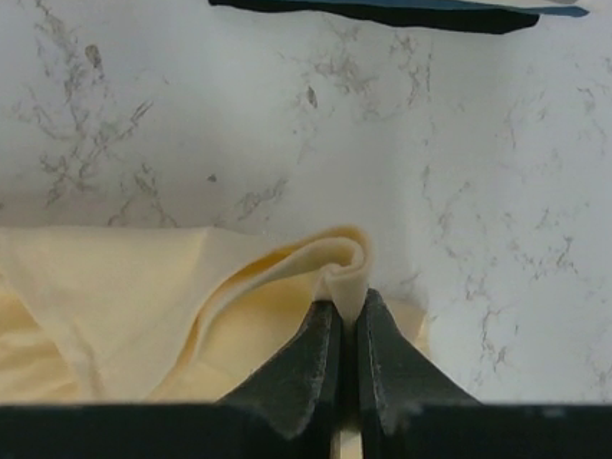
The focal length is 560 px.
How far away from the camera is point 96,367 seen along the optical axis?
251mm

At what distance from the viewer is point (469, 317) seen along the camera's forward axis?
39.1 centimetres

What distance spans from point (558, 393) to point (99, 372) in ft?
1.079

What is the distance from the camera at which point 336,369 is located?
0.323 feet

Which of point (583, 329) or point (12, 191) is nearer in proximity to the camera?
point (12, 191)

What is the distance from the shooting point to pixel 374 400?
0.257 feet

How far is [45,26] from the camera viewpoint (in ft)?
1.068

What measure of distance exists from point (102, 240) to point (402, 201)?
0.200 m

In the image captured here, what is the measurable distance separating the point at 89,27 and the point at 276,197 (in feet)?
0.473

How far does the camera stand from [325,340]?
10.7cm

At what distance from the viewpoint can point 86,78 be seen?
1.089ft

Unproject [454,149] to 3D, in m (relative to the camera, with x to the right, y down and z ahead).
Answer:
(0.102, -0.055, 0.378)

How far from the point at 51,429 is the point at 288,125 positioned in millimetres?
330

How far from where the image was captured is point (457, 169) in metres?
0.380

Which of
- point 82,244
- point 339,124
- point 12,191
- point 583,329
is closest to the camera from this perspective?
point 82,244

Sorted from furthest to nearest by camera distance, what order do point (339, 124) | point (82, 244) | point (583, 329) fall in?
point (583, 329), point (339, 124), point (82, 244)

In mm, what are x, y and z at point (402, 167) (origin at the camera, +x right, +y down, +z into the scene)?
(65, -42, 372)

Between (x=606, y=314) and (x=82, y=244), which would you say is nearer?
(x=82, y=244)

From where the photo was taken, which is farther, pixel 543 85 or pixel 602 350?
pixel 602 350

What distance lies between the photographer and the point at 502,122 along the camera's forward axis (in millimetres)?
383

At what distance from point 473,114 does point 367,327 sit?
301 millimetres

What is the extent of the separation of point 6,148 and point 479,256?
0.991ft

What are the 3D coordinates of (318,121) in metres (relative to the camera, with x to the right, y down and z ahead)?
(0.008, -0.069, 0.359)
